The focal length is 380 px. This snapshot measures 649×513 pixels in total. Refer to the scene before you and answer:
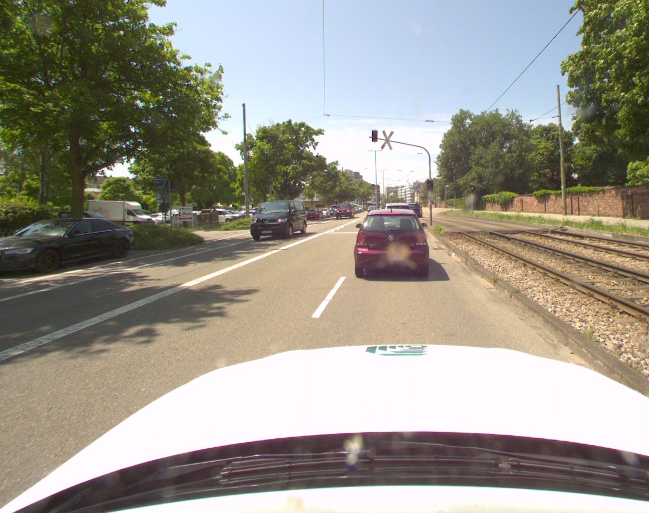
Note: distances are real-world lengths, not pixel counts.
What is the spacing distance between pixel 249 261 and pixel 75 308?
4.68 m

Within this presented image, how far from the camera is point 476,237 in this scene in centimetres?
1502

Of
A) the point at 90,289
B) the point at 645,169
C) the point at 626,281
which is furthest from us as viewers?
the point at 645,169

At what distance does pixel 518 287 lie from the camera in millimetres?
6154

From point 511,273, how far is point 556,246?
5.18 m

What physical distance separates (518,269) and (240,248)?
10.7 meters

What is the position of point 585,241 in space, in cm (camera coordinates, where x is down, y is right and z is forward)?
(-50, 1013, 1330)

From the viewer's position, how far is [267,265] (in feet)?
33.9

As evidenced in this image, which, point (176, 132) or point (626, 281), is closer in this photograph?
point (626, 281)

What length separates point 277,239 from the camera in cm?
1911

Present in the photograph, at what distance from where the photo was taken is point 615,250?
382 inches

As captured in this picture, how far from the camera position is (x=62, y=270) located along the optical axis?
12790 millimetres

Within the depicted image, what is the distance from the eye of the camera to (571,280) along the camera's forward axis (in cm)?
646

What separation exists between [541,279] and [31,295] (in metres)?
9.95

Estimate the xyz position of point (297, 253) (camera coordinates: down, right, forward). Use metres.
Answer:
(-0.15, -0.79, 12.76)

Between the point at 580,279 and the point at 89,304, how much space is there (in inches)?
345

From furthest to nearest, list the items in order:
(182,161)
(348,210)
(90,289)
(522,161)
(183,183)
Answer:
(522,161)
(348,210)
(183,183)
(182,161)
(90,289)

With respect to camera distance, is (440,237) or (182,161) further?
(182,161)

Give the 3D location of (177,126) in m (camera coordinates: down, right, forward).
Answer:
(-5.69, -6.28, 17.30)

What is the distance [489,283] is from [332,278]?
127 inches

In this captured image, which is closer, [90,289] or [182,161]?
[90,289]

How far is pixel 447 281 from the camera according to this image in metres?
7.49

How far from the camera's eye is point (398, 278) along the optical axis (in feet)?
25.9
